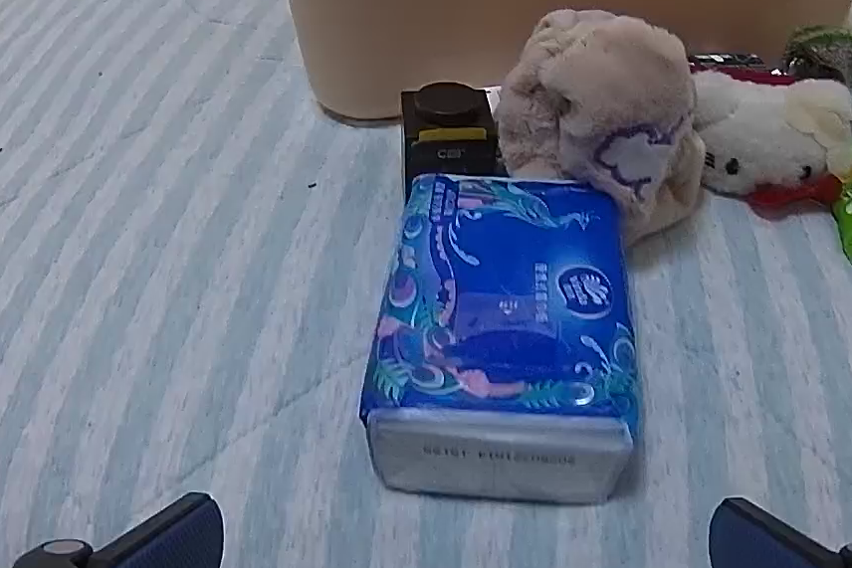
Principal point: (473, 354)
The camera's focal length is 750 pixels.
In the camera's frame, with x right, y down, z forward, what is the (x, y, z) position of the pinkish soft toy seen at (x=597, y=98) in centimetres?
Answer: (3.8, -6.6, 21.0)
Assuming the axes x right, y down, z forward, what is the location of the blue packet in centimetres relative to the camera?
Answer: (0.9, 1.2, 19.0)
